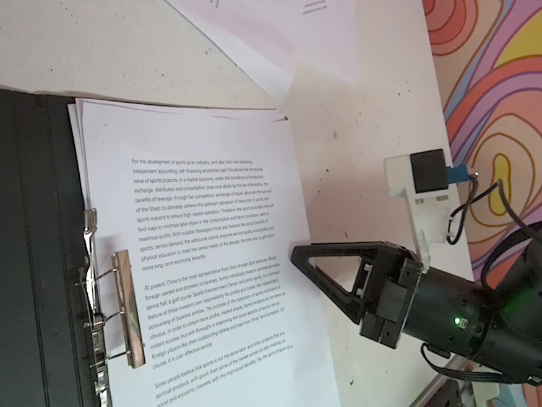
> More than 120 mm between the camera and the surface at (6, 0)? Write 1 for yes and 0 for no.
1
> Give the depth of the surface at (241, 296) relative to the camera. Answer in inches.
The depth is 13.7 in.
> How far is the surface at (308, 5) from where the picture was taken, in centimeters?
Around 47.6 cm.
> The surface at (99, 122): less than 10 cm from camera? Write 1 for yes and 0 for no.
0
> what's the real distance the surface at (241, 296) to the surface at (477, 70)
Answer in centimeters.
Looks like 58.9 cm.
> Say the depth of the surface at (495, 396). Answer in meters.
Depth: 0.631 m.
